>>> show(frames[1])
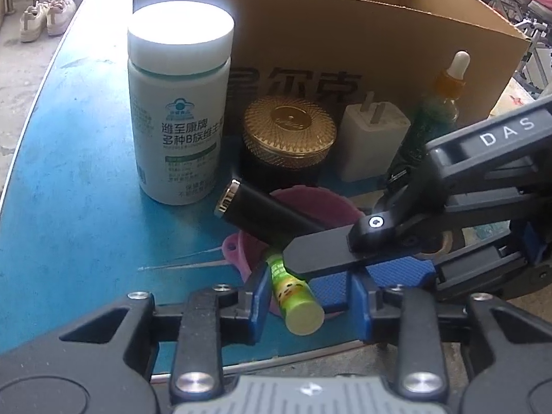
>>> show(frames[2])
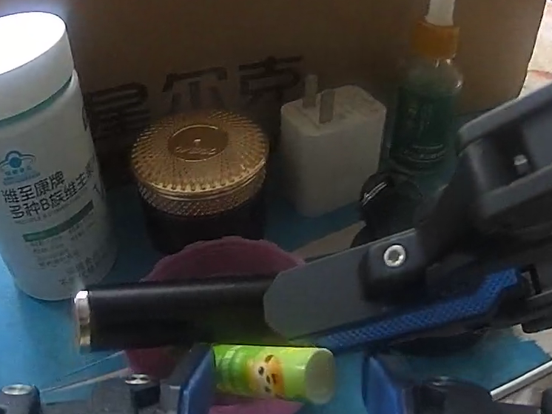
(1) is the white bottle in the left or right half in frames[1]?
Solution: Left
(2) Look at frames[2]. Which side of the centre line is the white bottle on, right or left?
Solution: Left
